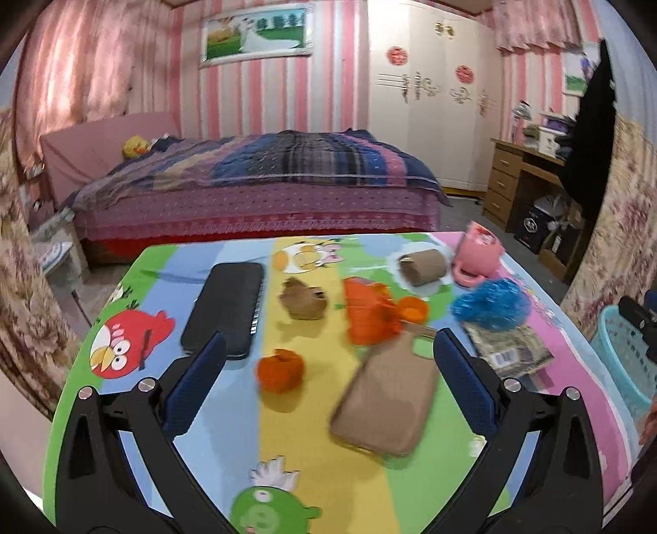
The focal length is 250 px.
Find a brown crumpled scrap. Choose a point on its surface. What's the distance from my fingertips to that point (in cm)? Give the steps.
Where the fingertips would meet: at (328, 327), depth ≈ 13.1 cm
Brown crumpled scrap: at (304, 303), depth ≈ 26.9 cm
Forward = object depth - fingertip depth = 26.9 - 13.1 = 13.8 cm
Right of the fingertips ≈ -2.5 cm
Down from the fingertips ≈ 1.0 cm
Straight-line distance = √(forward² + right² + down²) = √(13.8² + (-2.5)² + 1.0²) = 14.1 cm
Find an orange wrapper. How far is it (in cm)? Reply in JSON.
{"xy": [368, 312], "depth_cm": 24.4}
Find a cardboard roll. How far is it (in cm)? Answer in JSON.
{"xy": [423, 267], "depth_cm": 32.5}
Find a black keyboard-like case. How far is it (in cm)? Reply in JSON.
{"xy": [228, 310], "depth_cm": 27.1}
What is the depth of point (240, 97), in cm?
234.9
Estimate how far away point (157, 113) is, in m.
1.972
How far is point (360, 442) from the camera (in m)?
0.163
